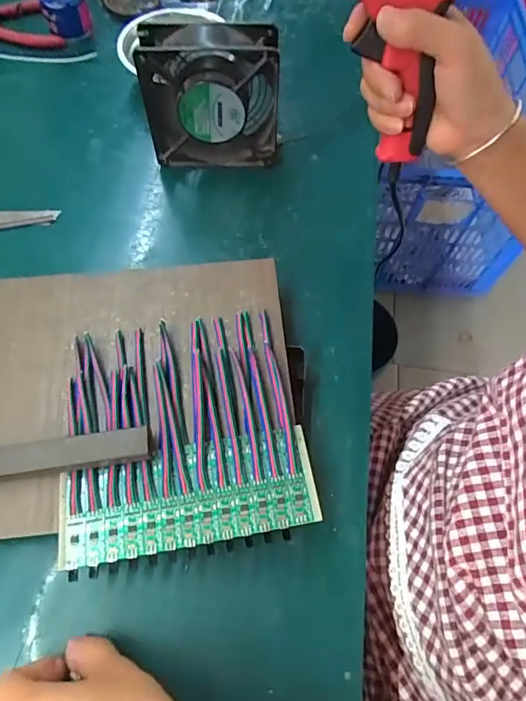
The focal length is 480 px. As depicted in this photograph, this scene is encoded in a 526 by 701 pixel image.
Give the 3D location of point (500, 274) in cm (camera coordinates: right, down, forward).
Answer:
(58.2, -18.7, 117.4)

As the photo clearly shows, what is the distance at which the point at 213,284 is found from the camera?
15.25 inches

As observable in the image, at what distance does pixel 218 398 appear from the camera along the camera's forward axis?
347 millimetres

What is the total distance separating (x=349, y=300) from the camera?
1.436 ft

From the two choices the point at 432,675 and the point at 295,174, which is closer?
the point at 432,675

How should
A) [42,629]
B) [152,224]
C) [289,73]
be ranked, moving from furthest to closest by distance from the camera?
[289,73], [152,224], [42,629]

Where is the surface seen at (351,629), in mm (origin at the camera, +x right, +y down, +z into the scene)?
(58, 181, 311)

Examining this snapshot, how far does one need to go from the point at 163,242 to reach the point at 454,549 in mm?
344

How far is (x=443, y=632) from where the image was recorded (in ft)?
1.077

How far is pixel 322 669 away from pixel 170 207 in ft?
1.315

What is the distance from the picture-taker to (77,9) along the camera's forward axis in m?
0.553

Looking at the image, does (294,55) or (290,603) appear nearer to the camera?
(290,603)

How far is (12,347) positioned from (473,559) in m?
0.354

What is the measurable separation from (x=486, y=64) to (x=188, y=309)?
0.263m

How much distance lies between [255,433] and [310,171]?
293 millimetres

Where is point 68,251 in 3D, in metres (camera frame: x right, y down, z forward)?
(-0.179, -0.091, 0.439)

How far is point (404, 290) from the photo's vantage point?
125.3 centimetres

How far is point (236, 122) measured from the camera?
1.441 ft

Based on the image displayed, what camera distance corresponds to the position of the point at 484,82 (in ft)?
1.024

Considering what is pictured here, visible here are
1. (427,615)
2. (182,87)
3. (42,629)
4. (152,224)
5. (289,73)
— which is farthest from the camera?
(289,73)

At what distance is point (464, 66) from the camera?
0.306 meters

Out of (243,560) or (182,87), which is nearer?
(243,560)

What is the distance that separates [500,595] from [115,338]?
31.4cm
